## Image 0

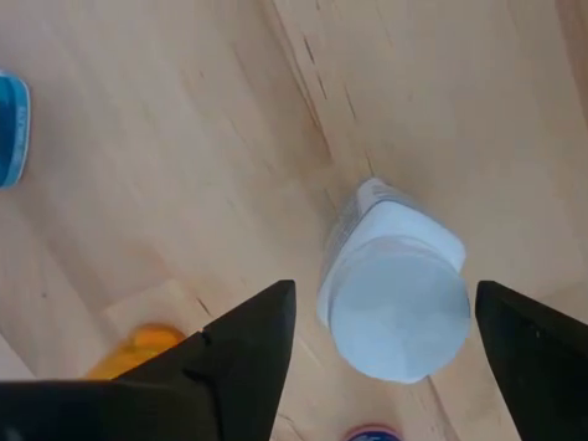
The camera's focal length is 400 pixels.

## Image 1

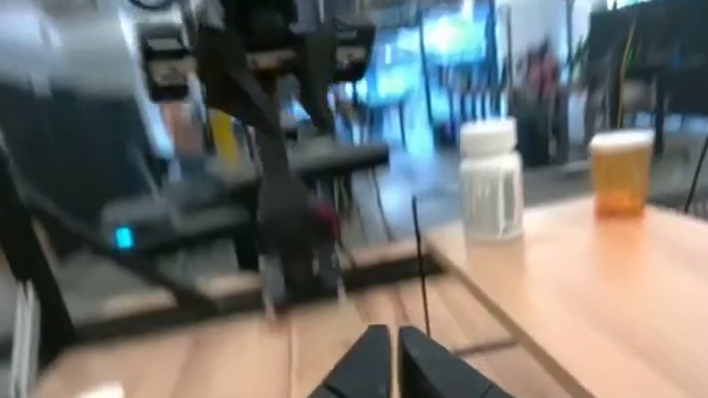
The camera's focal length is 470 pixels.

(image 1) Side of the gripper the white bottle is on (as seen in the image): right
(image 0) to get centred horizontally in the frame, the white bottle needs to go left.
